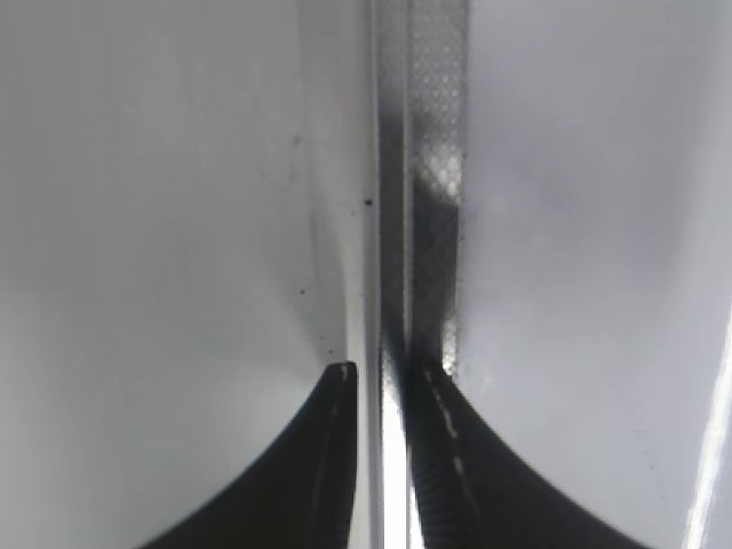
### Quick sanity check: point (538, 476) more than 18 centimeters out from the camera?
no

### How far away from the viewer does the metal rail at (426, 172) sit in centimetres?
11

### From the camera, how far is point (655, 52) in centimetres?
10

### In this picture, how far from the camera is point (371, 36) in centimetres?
10

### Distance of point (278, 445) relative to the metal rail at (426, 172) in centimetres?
6

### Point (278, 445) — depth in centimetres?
8

